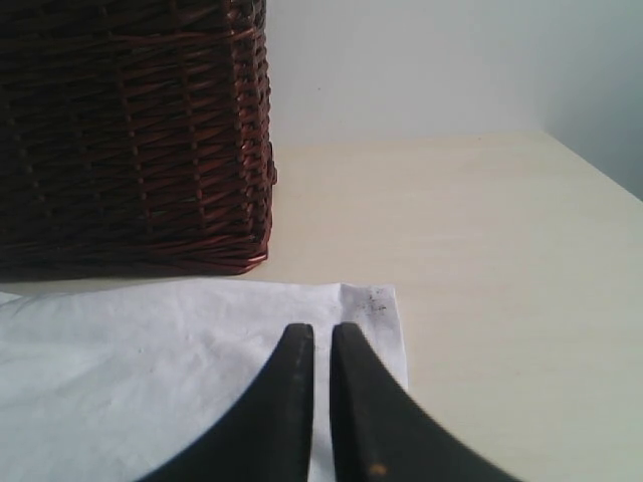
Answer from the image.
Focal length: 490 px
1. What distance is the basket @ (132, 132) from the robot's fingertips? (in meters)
The basket @ (132, 132) is 0.310 meters away.
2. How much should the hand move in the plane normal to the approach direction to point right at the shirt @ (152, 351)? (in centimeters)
Move 12.1 centimeters left and 14.8 centimeters down.
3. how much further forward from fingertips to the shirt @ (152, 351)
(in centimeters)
Around 21.2 centimeters forward.
